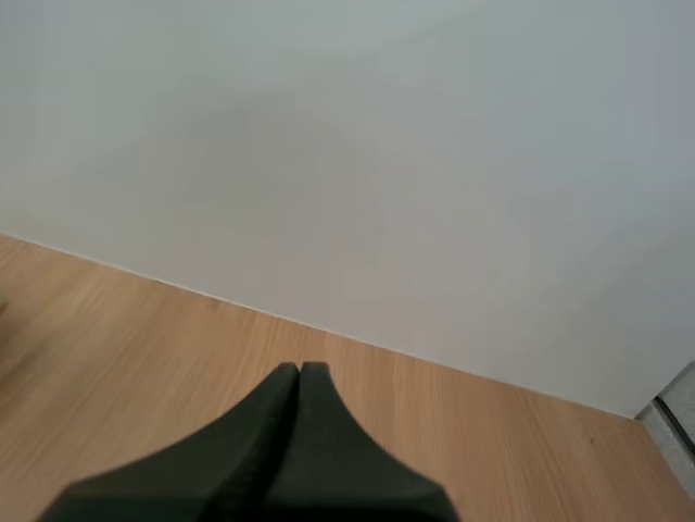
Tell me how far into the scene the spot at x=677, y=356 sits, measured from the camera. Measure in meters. About 0.480 meters
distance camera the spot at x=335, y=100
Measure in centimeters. About 36.5 centimeters
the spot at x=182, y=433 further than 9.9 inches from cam Yes
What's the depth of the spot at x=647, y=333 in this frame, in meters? About 0.467 meters
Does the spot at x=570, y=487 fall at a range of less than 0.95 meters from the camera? Yes
